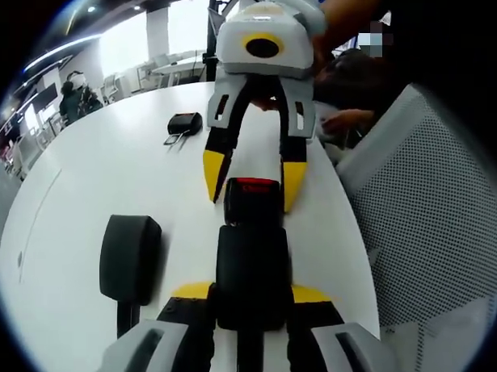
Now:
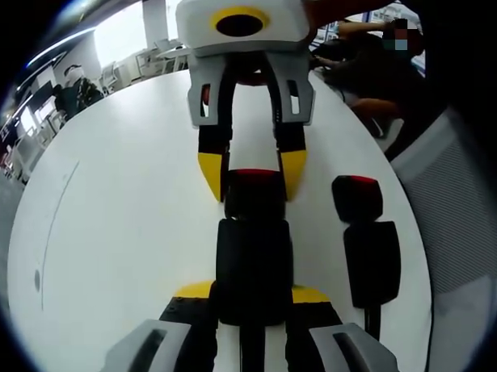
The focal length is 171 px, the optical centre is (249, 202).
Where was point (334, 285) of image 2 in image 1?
hidden
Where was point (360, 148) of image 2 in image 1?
hidden
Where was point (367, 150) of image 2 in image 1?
hidden
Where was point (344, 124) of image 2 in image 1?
hidden
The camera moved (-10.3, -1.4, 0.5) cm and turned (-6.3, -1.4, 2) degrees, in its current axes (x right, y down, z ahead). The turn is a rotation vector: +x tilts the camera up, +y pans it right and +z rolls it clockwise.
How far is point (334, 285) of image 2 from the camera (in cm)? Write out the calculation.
In image 1: hidden, so can't triangulate
Depth by eye: about 12.1 cm
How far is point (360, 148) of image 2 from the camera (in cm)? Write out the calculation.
In image 1: hidden, so can't triangulate
Depth by eye: about 21.2 cm
